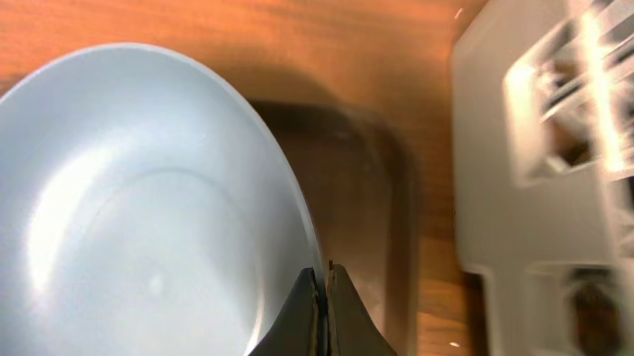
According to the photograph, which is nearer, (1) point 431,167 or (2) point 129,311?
(2) point 129,311

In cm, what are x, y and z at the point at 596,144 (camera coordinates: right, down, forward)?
(10.1, -1.1, 11.4)

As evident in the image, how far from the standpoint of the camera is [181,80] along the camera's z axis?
0.13m

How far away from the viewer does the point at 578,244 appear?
117 millimetres

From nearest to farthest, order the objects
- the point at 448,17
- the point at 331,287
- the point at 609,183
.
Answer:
the point at 331,287
the point at 609,183
the point at 448,17

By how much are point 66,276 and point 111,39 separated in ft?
0.60

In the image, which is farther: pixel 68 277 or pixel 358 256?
pixel 358 256

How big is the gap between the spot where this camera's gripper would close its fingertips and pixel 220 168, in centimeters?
7.4

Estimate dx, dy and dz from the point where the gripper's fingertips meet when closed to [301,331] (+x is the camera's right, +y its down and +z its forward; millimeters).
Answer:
(-2, -6, -35)

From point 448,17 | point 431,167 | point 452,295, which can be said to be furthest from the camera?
point 448,17

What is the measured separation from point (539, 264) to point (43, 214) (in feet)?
0.72

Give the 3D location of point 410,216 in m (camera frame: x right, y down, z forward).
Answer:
(0.060, 0.025, 0.200)

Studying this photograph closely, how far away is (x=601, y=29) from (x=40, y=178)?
24.3cm

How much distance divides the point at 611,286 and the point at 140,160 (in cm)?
18.9

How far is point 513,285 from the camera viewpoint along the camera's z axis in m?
0.15

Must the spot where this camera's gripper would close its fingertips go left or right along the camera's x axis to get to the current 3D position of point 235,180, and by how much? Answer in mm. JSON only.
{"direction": "left", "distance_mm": 34}

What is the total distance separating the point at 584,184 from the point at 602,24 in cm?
6.3

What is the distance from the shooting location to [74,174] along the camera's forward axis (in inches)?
5.84

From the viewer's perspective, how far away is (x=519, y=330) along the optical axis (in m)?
0.14

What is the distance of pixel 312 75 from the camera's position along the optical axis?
232mm

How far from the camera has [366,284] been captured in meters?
0.19

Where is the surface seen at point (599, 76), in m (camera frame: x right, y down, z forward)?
(0.104, -0.037, 0.116)

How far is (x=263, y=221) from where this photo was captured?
0.14m

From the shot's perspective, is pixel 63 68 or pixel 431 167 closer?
pixel 63 68

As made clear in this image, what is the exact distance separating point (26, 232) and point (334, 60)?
0.20m

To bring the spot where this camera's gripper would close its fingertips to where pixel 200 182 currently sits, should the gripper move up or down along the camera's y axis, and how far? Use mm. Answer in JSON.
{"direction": "up", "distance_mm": 32}

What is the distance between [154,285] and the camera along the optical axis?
0.464 feet
